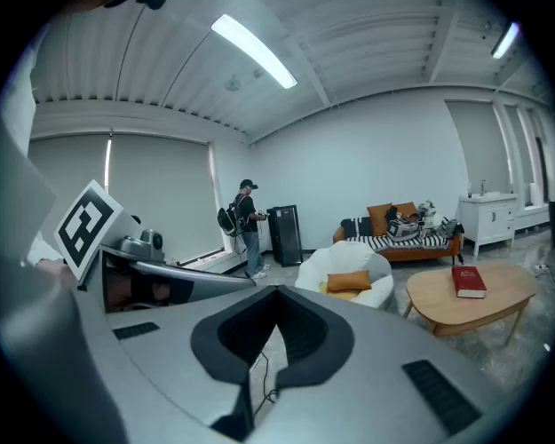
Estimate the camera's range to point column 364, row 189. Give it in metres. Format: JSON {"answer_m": 1.97}
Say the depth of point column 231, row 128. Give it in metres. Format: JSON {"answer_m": 2.48}
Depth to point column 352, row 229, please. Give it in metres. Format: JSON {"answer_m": 2.09}
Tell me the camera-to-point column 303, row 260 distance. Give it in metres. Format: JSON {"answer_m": 2.31}
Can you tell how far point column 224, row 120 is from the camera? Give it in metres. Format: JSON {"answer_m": 2.15}
